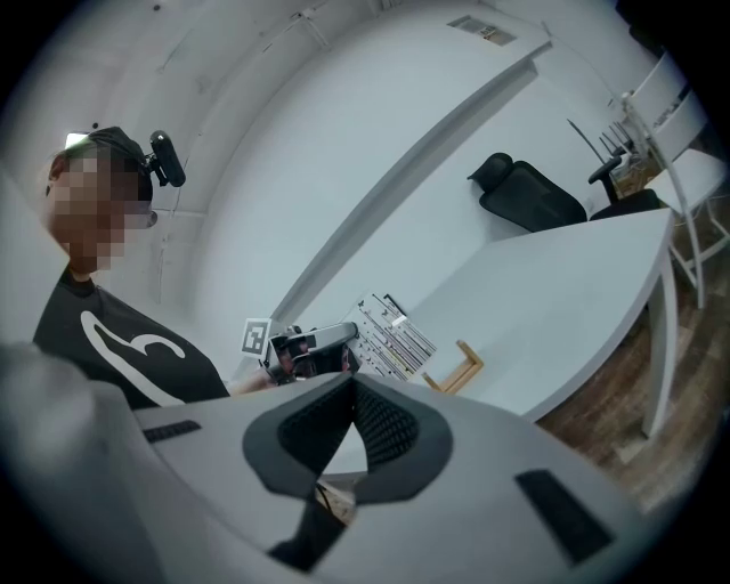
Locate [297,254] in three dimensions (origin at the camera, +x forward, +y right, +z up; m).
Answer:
(1.137, -0.457, 0.244)

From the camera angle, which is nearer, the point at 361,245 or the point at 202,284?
the point at 361,245

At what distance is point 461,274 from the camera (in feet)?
2.75

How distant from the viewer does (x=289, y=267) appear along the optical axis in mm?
1175

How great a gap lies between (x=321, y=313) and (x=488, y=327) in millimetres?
1133

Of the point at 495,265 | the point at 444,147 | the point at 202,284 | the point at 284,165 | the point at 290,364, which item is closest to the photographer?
the point at 290,364

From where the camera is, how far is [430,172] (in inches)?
35.51

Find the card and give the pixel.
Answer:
(392, 330)

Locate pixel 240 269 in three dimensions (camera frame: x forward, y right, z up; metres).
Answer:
(1.351, -1.102, 0.183)

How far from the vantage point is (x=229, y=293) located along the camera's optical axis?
57.41 inches

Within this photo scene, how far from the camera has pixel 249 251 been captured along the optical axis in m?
1.28

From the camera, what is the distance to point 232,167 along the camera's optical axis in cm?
121.9

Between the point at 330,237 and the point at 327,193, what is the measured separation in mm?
289

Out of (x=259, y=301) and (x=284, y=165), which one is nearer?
(x=284, y=165)

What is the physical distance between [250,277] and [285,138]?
45.98 inches

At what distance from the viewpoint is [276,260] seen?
3.940 ft

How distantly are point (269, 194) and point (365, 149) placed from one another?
30.76 inches

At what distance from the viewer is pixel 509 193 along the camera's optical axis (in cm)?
66.7

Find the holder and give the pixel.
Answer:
[460,372]
